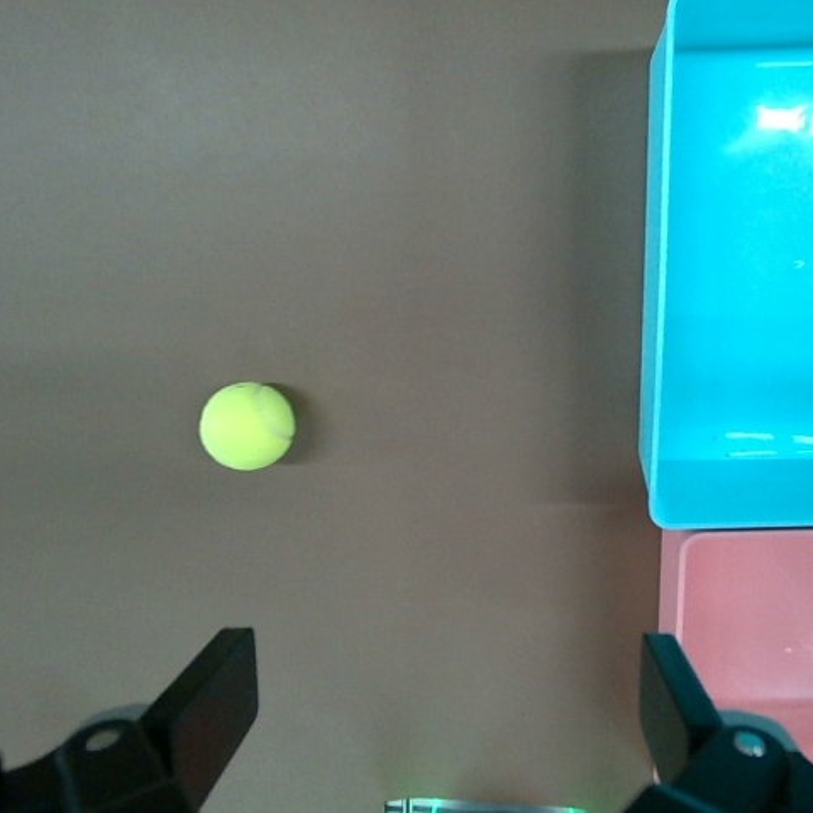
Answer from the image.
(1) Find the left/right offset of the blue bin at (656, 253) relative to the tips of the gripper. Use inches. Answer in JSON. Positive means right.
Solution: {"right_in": 4.4}
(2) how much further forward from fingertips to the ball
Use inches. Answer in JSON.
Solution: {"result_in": 12.7}
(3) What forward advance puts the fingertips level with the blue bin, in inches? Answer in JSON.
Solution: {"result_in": 10.1}
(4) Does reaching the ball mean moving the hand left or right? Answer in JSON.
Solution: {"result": "left"}
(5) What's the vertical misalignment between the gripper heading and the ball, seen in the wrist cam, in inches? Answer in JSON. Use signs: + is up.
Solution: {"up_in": 0.5}
